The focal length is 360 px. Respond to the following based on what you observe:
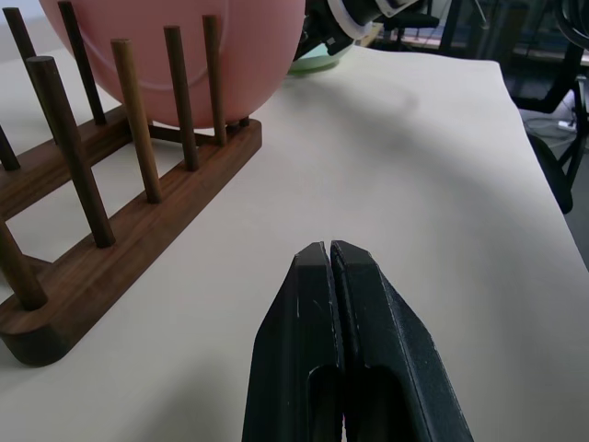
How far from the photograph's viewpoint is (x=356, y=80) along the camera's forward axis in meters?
0.442

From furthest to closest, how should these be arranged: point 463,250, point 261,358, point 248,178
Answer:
1. point 248,178
2. point 463,250
3. point 261,358

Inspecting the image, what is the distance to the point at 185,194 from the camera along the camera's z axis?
206 mm

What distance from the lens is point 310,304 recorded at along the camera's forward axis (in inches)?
2.73

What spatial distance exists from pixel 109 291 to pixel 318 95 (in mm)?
308

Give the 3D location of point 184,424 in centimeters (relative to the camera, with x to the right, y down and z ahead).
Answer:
(-3.6, 6.7, 12.0)

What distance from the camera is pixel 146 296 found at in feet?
0.541

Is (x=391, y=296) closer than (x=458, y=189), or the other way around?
(x=391, y=296)

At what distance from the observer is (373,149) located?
296 millimetres

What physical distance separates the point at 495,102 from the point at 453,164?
0.186 metres

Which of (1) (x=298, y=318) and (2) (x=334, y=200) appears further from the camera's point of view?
(2) (x=334, y=200)

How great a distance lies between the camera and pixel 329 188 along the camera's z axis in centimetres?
24.7

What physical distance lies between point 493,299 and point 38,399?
0.631ft

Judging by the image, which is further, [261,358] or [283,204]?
[283,204]

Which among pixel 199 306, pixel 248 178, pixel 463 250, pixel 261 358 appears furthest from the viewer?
pixel 248 178

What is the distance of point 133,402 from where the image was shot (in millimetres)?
126

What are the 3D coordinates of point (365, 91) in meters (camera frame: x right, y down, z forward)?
(0.084, -0.149, 0.412)

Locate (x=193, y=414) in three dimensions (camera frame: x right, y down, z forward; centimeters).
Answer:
(-3.3, 6.5, 12.3)

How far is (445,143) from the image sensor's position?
31.5 centimetres

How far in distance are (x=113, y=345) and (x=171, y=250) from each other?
0.059m

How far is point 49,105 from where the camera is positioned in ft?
0.429

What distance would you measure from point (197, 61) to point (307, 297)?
206mm

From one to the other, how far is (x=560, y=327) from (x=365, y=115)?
25.0 centimetres
